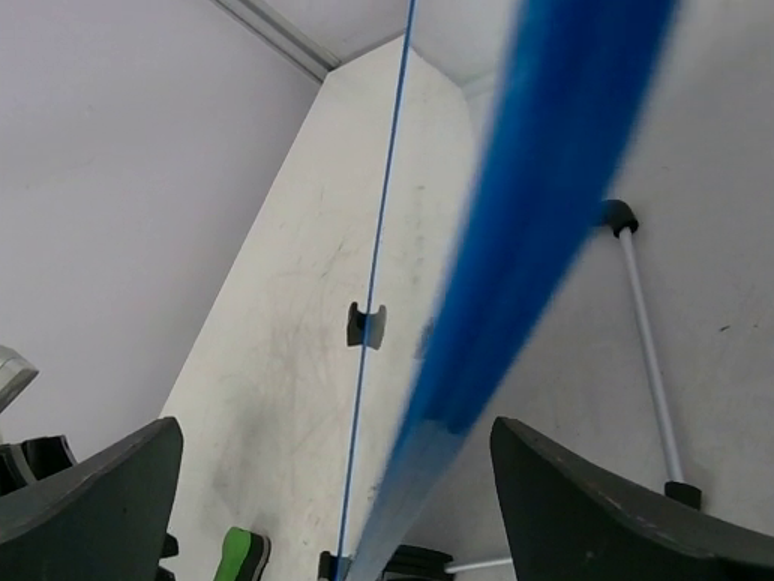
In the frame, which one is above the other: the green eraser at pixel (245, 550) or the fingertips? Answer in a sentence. The fingertips appear above the green eraser at pixel (245, 550) in the frame.
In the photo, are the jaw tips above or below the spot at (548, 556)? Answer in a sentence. In the photo, the jaw tips are above the spot at (548, 556).
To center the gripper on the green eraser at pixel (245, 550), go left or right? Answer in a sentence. The green eraser at pixel (245, 550) is positioned to the gripper's left.
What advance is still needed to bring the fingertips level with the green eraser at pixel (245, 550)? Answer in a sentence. Measured along the approach axis, the fingertips are short of the green eraser at pixel (245, 550) by 2.8 inches.
